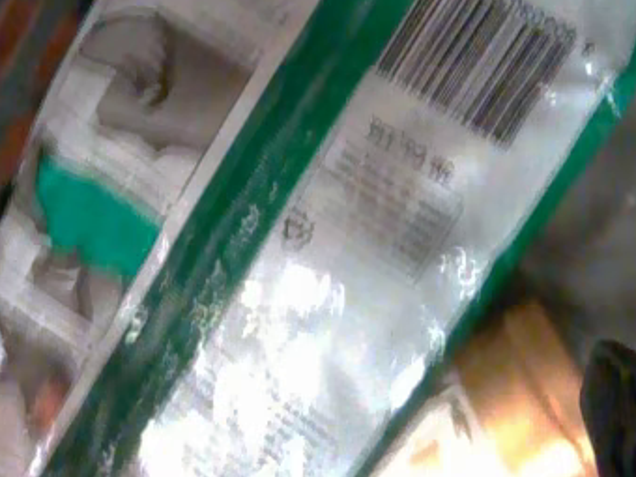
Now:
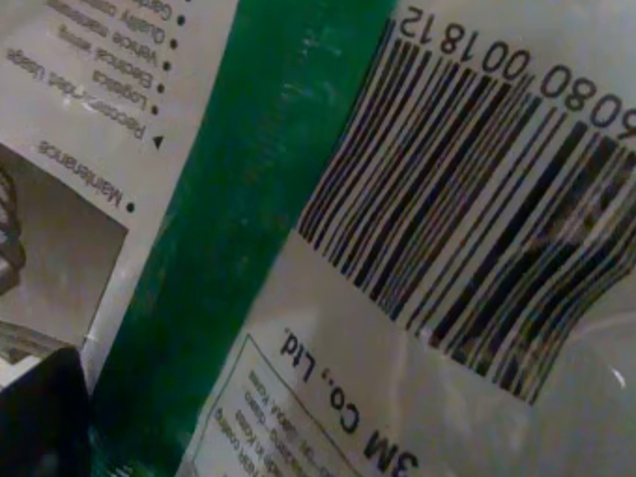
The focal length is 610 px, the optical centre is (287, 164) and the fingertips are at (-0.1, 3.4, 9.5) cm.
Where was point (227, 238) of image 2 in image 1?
[324, 75]
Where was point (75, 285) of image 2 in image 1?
[210, 103]
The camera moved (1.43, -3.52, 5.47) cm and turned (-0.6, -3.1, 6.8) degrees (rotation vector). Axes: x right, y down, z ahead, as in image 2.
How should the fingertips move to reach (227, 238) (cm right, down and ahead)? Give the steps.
Match in image 1: (324, 75)
Lens distortion: small
Without the rotation = (324, 75) rotated by (0.6, 3.1, -6.8) degrees = (346, 62)
Parallax in y = 62 - 238 = -176 px
Pixels from centre = 62 - 164 = -102 px
Depth = (focal length · move down - pixels from centre · move ahead) / parallax = (610 · (-3.52) - (-102) · 5.47) / (-176) = (-2147.2 - (-557.94)) / (-176) = -1589.26 / (-176) = 9.0 cm
Right of the camera = (x - centre x) · depth / focal length = (227 - 287) · 9.0 / 610 = -0.9 cm
Down from the camera = (y - centre y) · depth / focal length = (238 - 164) · 9.0 / 610 = 1.1 cm
From the fingertips = (right, down, depth) - fingertips = (-0.9, 1.1, 9.0) - (-0.1, 3.4, 9.5) = (-0.8, -2.3, -0.5) cm
Between the fingers? no
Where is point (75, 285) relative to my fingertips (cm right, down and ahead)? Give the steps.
Match in image 1: (210, 103)
Lens distortion: small
Without the rotation = (210, 103) rotated by (0.6, 3.1, -6.8) degrees = (236, 104)
Parallax in y = 104 - 285 = -181 px
Pixels from centre = 104 - 164 = -60 px
Depth = (focal length · move down - pixels from centre · move ahead) / parallax = (610 · (-3.52) - (-60) · 5.47) / (-181) = (-2147.2 - (-328.2)) / (-181) = -1819 / (-181) = 10.0 cm
Right of the camera = (x - centre x) · depth / focal length = (75 - 287) · 10.0 / 610 = -3.5 cm
Down from the camera = (y - centre y) · depth / focal length = (285 - 164) · 10.0 / 610 = 2.0 cm
From the fingertips = (right, down, depth) - fingertips = (-3.5, 2.0, 10.0) - (-0.1, 3.4, 9.5) = (-3.4, -1.4, 0.5) cm
Between the fingers? maybe
